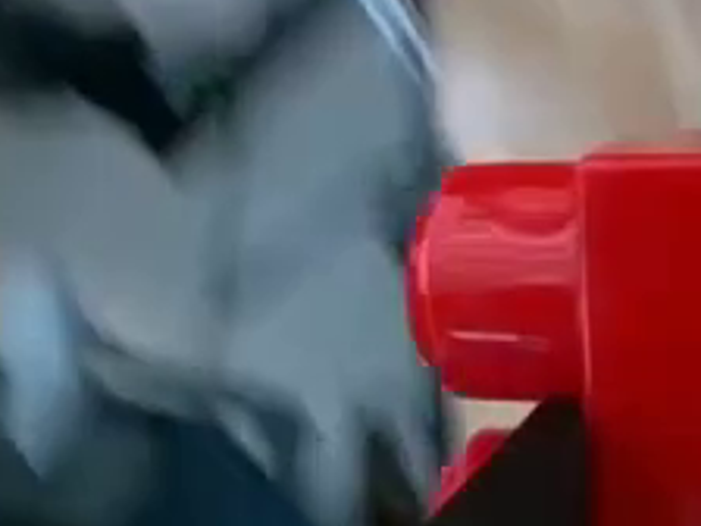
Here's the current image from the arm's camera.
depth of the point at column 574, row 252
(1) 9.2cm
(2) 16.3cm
(1) 9.2cm

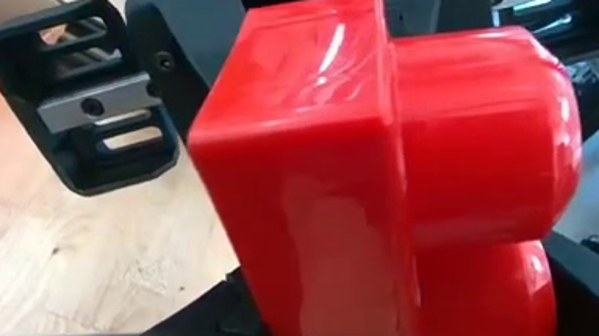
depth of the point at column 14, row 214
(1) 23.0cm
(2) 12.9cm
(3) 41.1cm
(3) 41.1cm

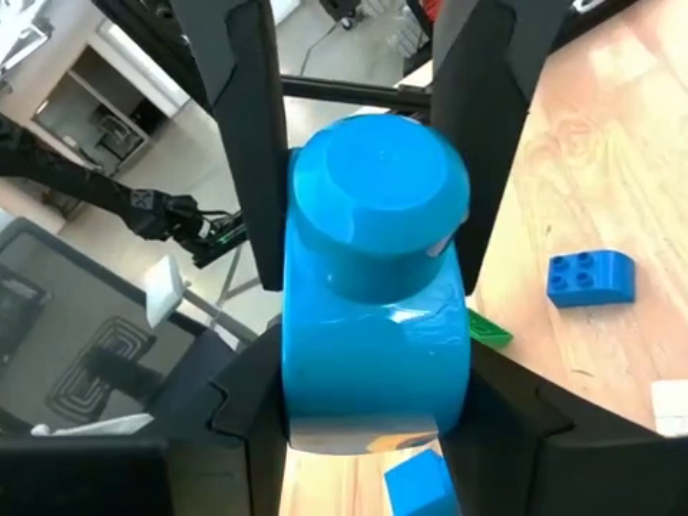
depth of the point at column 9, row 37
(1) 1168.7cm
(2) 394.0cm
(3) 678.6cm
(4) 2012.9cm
(2) 394.0cm

